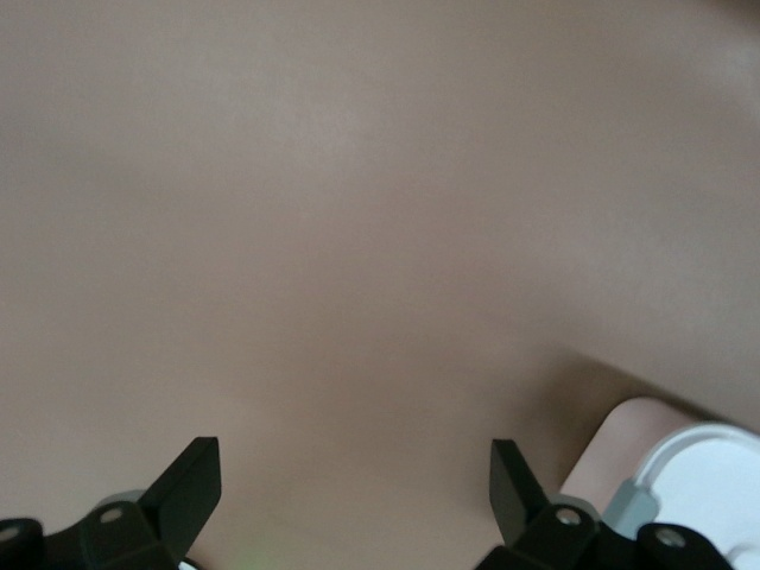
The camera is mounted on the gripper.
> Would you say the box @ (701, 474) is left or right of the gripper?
Pretty sure it's right.
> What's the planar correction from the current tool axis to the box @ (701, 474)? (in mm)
Go 304 mm right and 131 mm down.
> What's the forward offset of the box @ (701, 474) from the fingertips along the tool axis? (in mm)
249 mm along the approach axis.
